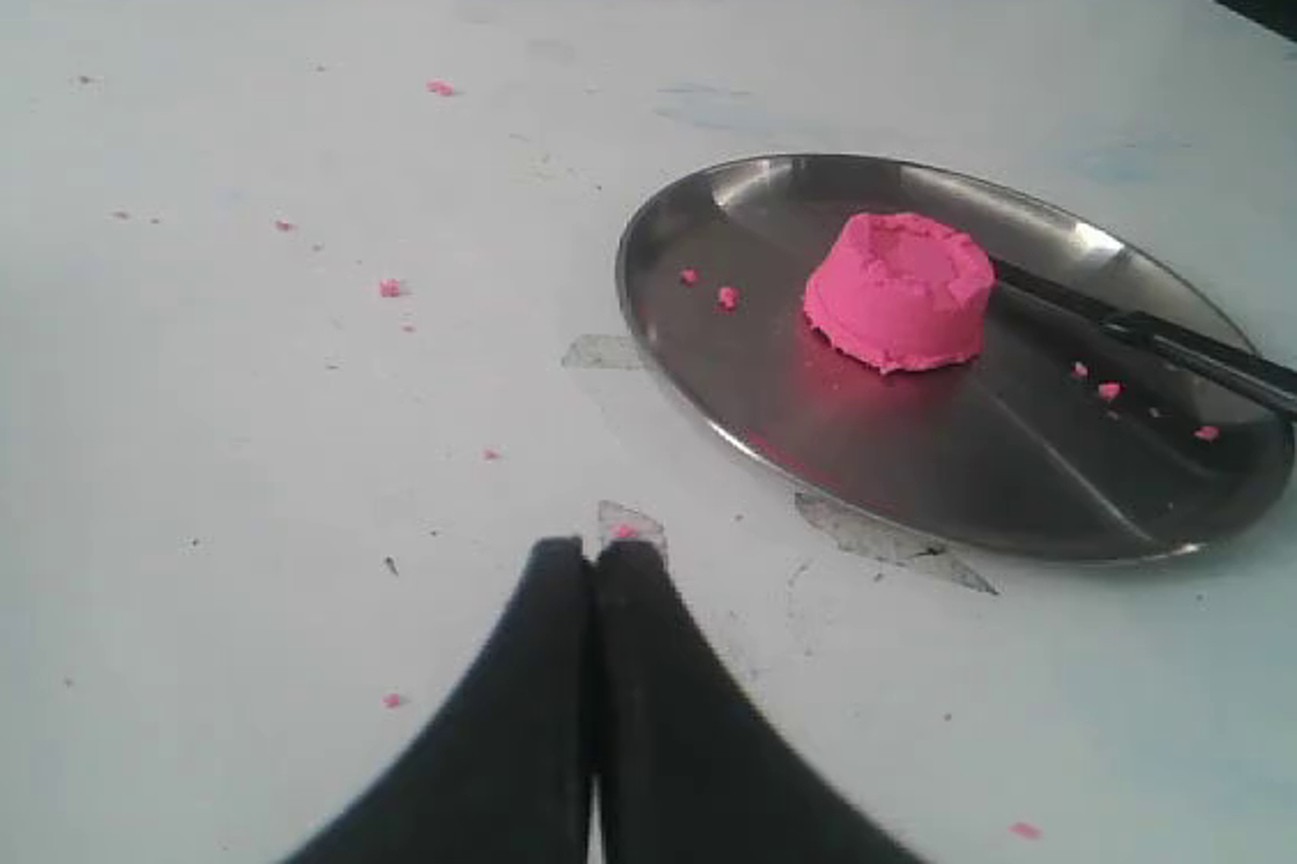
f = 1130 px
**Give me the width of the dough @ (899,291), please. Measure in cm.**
Best guess: 6.9 cm.

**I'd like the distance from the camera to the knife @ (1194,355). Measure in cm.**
The camera is 43.5 cm from the knife @ (1194,355).

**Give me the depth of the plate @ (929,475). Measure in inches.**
15.6 in, roughly.

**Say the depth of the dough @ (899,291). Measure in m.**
It's about 0.420 m away.

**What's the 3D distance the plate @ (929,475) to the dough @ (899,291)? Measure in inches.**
The distance is about 2.7 in.

